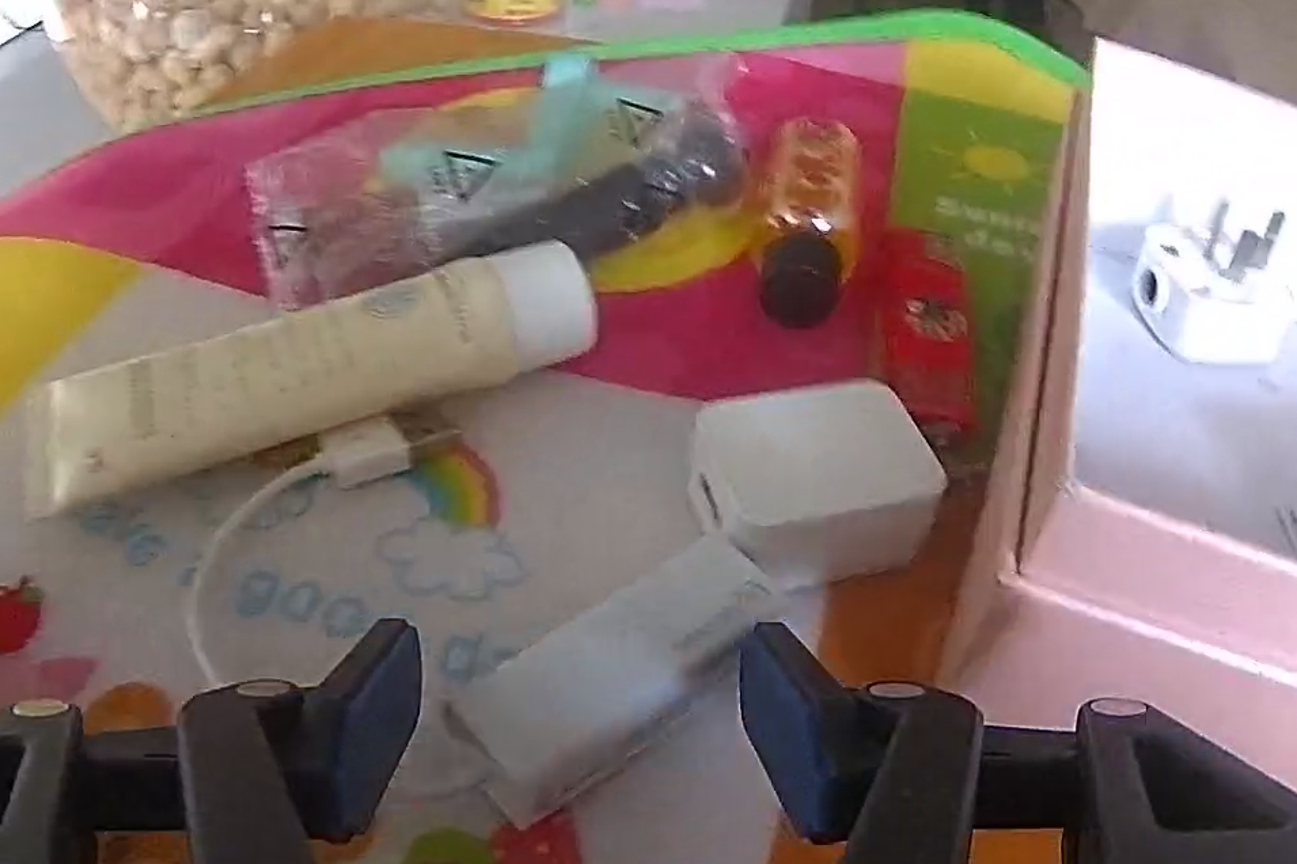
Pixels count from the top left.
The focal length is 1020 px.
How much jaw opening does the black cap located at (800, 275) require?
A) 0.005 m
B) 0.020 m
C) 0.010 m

B

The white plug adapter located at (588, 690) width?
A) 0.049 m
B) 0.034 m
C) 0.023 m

C

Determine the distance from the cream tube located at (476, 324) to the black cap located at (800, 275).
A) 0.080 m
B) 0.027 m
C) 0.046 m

A

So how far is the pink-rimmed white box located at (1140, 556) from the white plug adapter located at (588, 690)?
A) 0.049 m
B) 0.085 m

B

